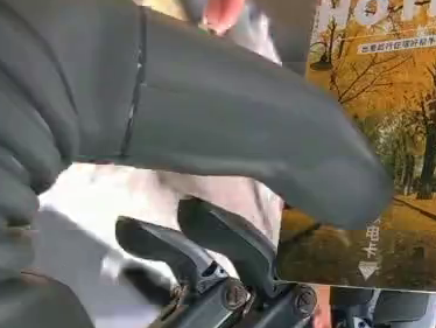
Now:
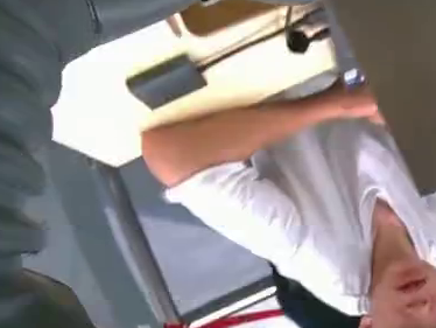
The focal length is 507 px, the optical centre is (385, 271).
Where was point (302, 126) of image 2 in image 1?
hidden
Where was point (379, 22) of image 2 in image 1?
out of view
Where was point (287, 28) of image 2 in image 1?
out of view
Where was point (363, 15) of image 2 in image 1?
out of view
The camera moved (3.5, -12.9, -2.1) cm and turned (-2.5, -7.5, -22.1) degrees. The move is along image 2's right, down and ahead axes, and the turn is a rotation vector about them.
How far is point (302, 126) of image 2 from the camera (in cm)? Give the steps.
Same point in image 1: hidden, so can't triangulate
Depth ≈ 69.2 cm
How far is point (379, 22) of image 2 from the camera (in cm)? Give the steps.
Same point in image 1: out of view, so can't triangulate
Depth ≈ 43.4 cm
